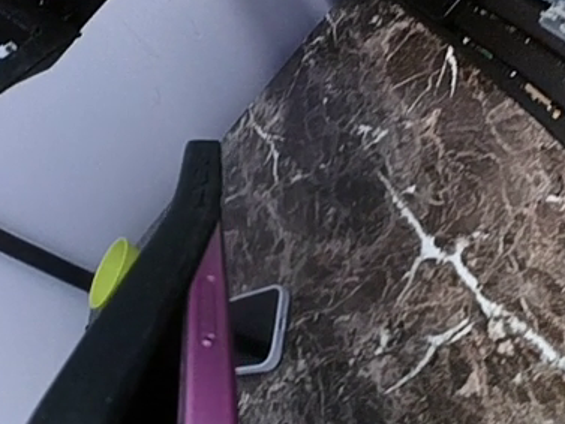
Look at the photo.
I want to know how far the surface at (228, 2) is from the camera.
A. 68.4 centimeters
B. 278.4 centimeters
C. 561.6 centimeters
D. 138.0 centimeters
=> A. 68.4 centimeters
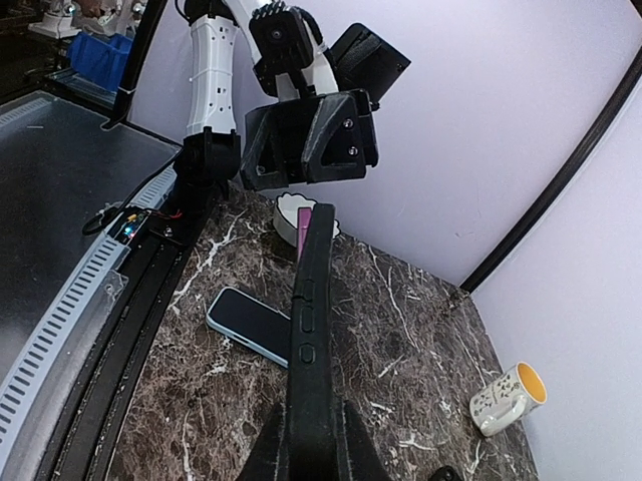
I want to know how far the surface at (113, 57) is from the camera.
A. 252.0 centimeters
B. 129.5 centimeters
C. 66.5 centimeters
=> C. 66.5 centimeters
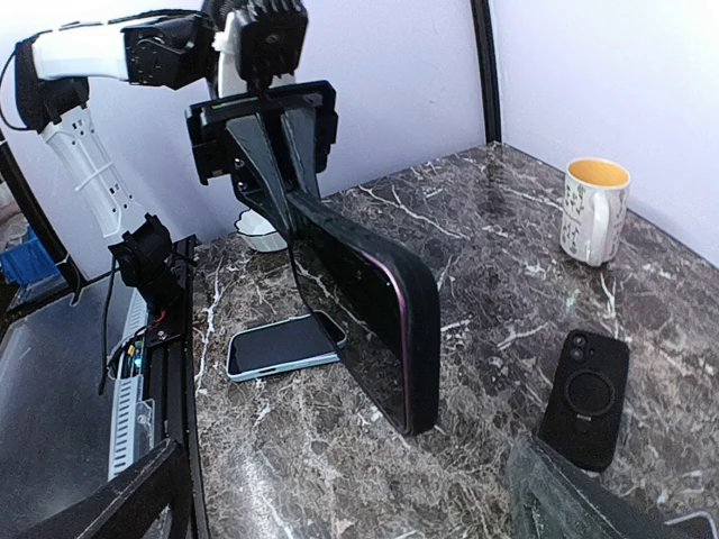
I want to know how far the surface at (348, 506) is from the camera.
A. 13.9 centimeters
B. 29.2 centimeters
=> B. 29.2 centimeters
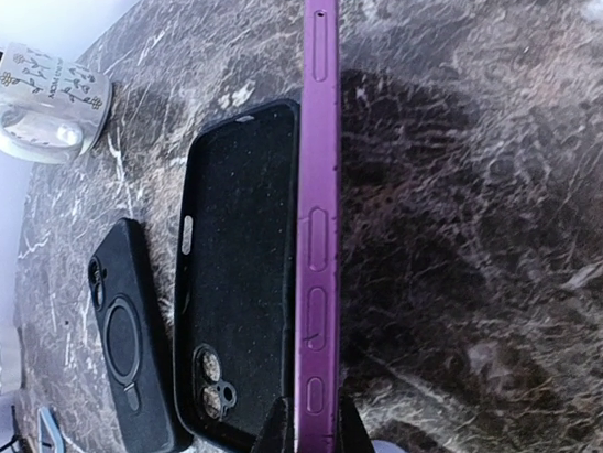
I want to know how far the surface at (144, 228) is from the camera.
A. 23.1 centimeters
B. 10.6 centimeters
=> A. 23.1 centimeters
